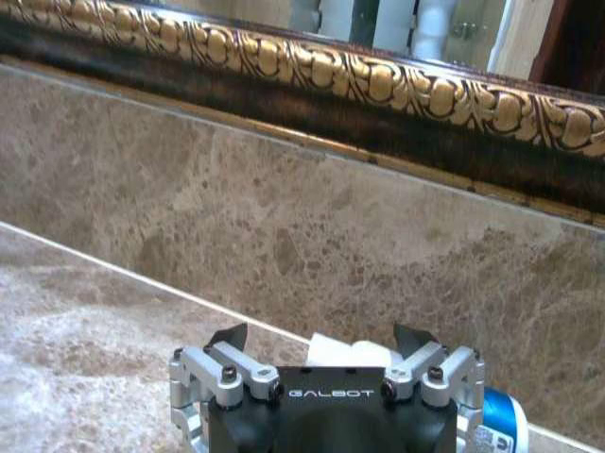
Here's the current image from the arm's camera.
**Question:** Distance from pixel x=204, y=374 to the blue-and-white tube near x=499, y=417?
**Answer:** About 176 mm.

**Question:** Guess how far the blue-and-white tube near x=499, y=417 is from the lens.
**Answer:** About 186 mm.

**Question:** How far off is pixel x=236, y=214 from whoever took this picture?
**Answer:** About 261 mm.

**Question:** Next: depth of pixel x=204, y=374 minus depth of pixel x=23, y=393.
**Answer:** About -57 mm.

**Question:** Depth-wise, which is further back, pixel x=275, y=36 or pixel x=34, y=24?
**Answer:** Pixel x=34, y=24.

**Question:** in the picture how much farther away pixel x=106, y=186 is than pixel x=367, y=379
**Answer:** About 157 mm.

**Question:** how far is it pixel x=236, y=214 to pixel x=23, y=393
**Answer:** About 159 mm.

